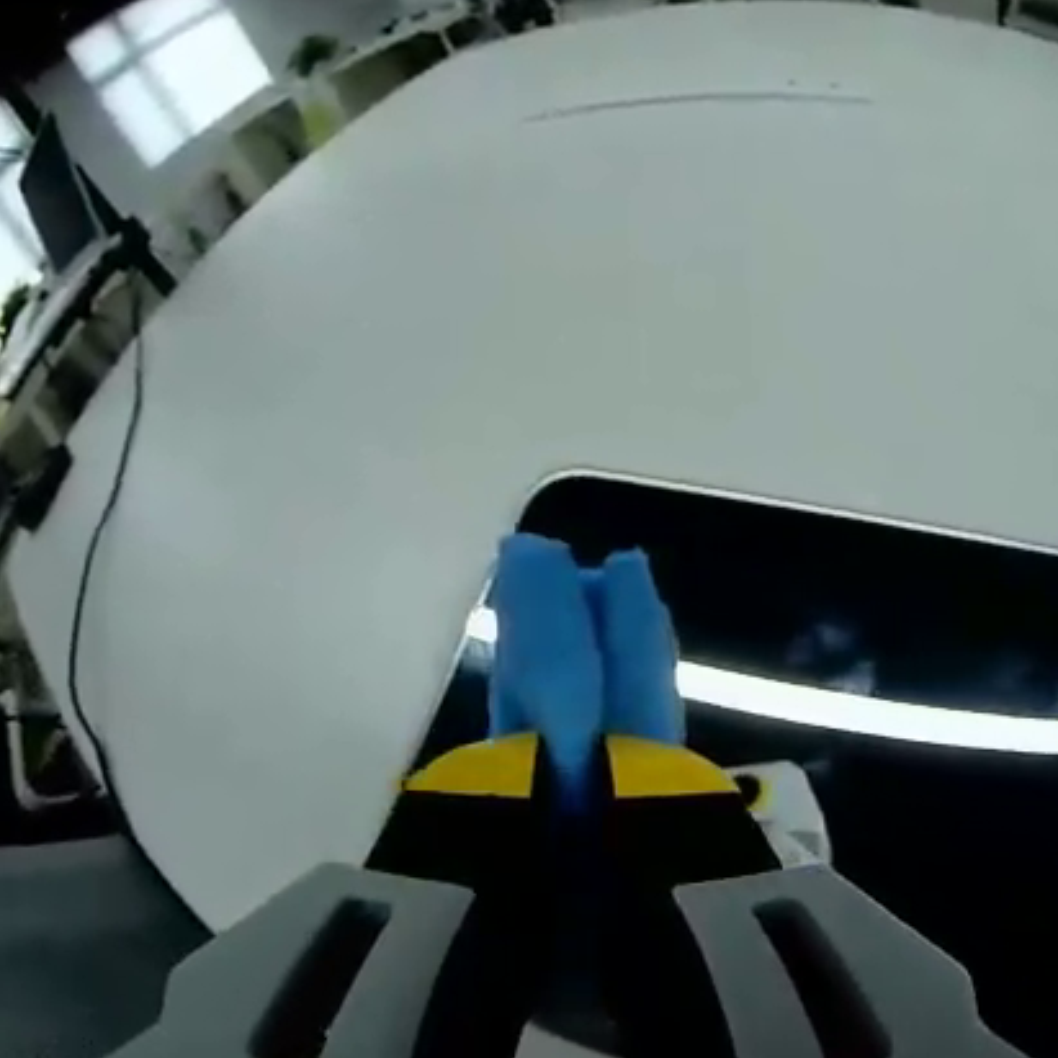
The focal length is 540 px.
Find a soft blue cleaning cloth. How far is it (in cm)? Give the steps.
Location: (585, 637)
Edges: (492, 669), (673, 669)
Span in the image = 673 − 492 = 181 px
Real span ≈ 3.9 cm
Depth = focal length × real span / span in the image = 540 × 3.9 / 181 = 11.6 cm
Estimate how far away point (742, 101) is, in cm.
31.7
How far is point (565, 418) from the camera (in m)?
0.196
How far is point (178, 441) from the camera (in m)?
0.305
